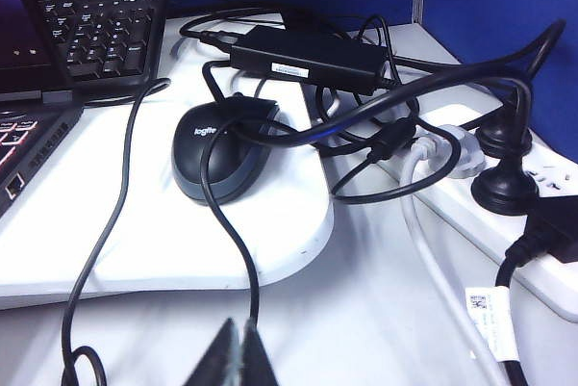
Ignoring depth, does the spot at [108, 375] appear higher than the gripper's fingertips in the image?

No.

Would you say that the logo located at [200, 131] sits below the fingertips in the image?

No.

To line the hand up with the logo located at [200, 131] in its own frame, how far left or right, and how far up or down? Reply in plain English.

To line the gripper up with the logo located at [200, 131] in its own frame, it should move 0.041 metres left and 0.042 metres down.

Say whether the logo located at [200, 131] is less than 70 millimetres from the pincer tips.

no

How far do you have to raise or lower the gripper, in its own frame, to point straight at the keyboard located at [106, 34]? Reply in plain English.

The up/down move of the end effector in its own frame that lines it up with the keyboard located at [106, 34] is 0.047 metres down.

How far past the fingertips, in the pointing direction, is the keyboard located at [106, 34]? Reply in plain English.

Moving straight along its axis, the tool tip reaches the level of the keyboard located at [106, 34] after 0.374 metres.

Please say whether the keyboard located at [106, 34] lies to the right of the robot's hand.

no

